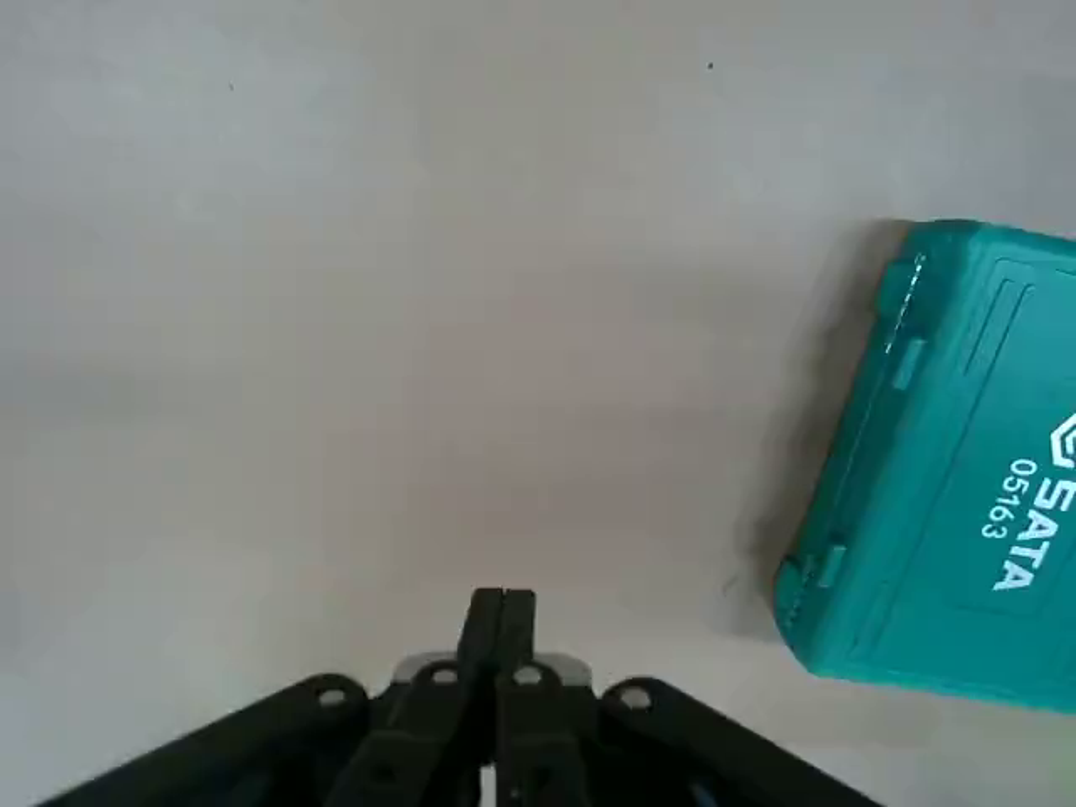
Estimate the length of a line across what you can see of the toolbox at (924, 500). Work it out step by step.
Real size ≈ 35.1 cm
Edge pixels: (924, 224), (924, 688)
Apparent size = 688 − 224 = 464 px
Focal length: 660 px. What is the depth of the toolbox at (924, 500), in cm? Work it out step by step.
Depth = focal length × real size / apparent size = 660 × 35.1 / 464 = 49.9 cm
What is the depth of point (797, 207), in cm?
45.1
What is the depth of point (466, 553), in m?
0.516
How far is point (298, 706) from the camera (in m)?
0.106
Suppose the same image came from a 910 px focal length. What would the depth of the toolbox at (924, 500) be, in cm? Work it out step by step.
Depth = focal length × real size / apparent size = 910 × 35.1 / 464 = 68.8 cm
